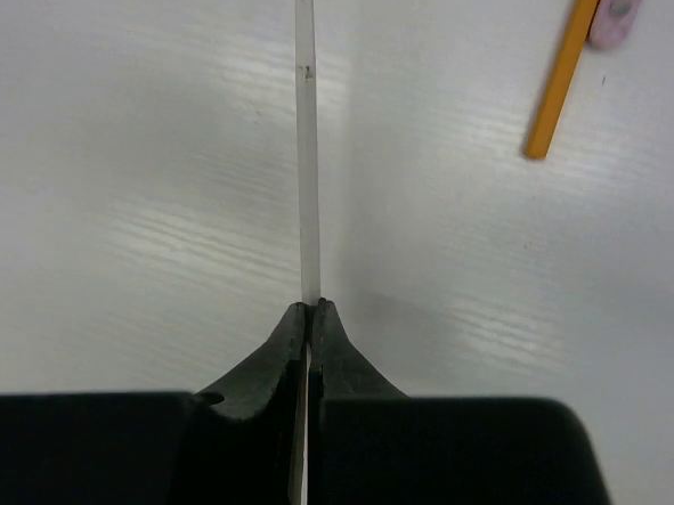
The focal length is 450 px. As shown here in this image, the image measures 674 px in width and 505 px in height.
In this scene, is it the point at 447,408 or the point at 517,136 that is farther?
the point at 517,136

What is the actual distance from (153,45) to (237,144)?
1.95 inches

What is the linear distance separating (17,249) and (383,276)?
0.532 feet

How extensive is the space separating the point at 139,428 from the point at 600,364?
0.186 metres

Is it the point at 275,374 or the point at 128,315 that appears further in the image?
the point at 128,315

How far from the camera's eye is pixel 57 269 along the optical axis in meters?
0.196

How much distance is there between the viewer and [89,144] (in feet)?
0.598

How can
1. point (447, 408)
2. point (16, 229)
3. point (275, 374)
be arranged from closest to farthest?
1. point (447, 408)
2. point (275, 374)
3. point (16, 229)

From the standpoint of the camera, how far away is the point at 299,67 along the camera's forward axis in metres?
0.166

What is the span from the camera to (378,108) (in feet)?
0.542

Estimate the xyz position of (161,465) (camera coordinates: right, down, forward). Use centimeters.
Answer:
(-1.2, 1.5, 3.1)

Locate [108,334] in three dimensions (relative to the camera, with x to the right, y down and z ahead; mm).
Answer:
(-102, 37, 199)

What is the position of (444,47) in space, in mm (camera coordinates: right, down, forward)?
(38, -72, 158)

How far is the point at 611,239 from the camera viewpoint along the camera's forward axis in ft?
0.539

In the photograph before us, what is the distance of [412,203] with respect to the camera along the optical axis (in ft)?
0.560

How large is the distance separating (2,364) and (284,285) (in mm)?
146

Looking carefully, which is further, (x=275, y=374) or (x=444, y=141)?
(x=444, y=141)

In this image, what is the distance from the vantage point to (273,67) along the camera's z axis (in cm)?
16.7

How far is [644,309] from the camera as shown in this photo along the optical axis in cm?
16.8

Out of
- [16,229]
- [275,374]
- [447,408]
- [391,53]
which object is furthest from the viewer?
[16,229]

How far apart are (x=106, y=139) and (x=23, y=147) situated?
3.9cm

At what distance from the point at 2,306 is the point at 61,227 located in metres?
0.051

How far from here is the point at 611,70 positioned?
153mm
